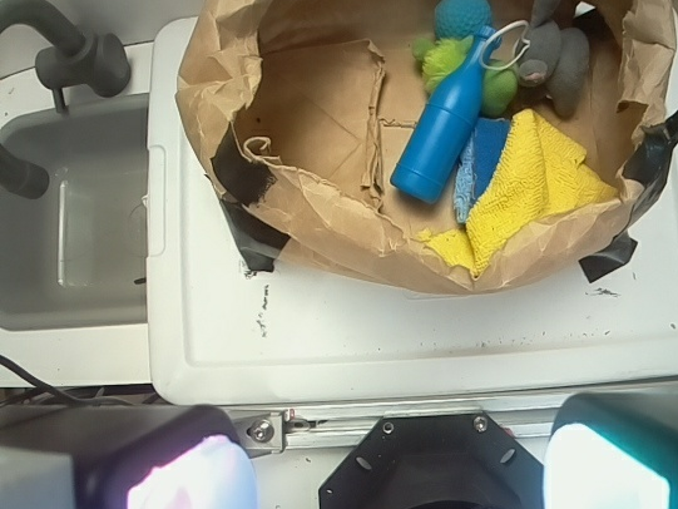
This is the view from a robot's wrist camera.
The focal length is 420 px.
To grasp the blue bottle at (446,123), the gripper must open about 3.2 cm.
The longest side of the blue bottle at (446,123) is approximately 11.0 cm.
